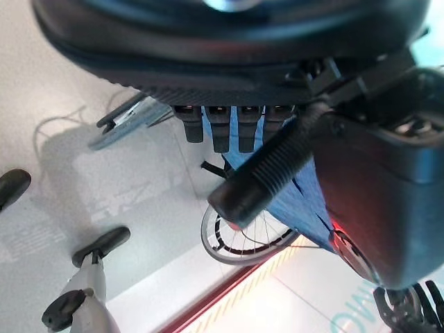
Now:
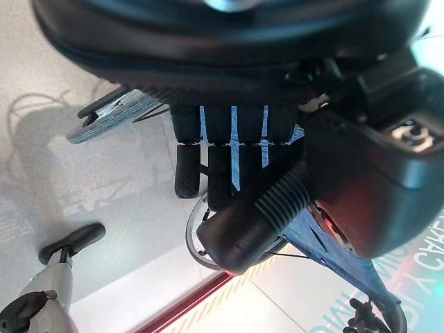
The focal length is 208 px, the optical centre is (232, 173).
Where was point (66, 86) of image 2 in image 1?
[83, 102]
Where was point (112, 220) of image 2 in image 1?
[135, 223]
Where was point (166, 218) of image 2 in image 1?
[184, 218]
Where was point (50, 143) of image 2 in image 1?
[74, 156]
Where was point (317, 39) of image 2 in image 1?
on the gripper
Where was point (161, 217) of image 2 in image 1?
[180, 217]
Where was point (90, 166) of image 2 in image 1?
[111, 174]
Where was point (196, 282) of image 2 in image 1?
[218, 277]
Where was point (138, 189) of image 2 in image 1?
[156, 192]
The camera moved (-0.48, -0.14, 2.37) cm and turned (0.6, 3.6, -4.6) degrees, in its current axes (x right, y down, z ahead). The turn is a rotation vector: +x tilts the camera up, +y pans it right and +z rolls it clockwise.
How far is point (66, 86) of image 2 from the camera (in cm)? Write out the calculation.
Same point in image 1: (83, 102)
Lens distortion: small
With the camera's turn undone = (83, 102) rotated by (-0.6, -3.6, 4.6) degrees = (69, 88)
Shift in x = 69 - 66 = 3 px, too small to triangulate
Depth ≈ 58.5 cm
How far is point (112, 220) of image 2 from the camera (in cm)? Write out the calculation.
Same point in image 1: (135, 223)
Lens distortion: small
With the camera's turn undone = (135, 223) rotated by (-0.6, -3.6, 4.6) degrees = (114, 218)
Shift in x = 114 - 112 = 2 px, too small to triangulate
Depth ≈ 73.5 cm
